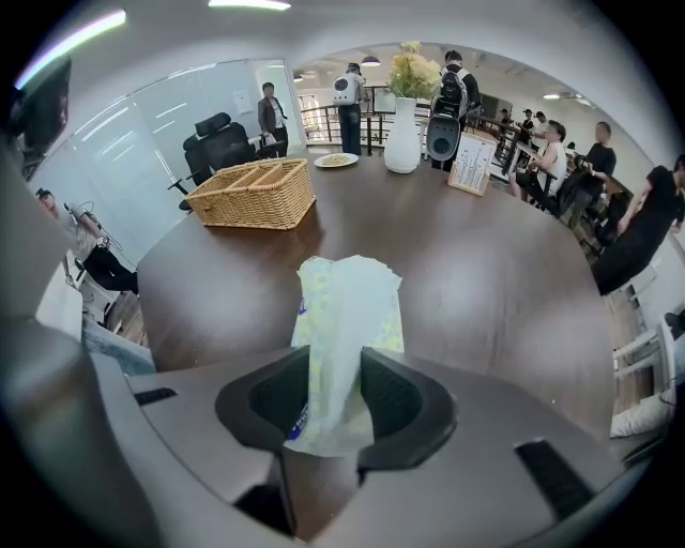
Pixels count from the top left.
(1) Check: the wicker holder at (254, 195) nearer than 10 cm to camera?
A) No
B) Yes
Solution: A) No
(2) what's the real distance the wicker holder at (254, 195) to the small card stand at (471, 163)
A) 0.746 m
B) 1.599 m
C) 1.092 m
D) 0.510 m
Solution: D) 0.510 m
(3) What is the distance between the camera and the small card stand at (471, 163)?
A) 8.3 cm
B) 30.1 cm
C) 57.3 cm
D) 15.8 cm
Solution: B) 30.1 cm
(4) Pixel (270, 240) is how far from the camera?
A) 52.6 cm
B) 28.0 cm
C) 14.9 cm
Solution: B) 28.0 cm
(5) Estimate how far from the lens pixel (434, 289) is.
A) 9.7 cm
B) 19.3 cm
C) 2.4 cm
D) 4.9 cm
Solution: B) 19.3 cm
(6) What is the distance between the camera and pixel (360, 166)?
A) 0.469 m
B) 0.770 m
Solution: A) 0.469 m
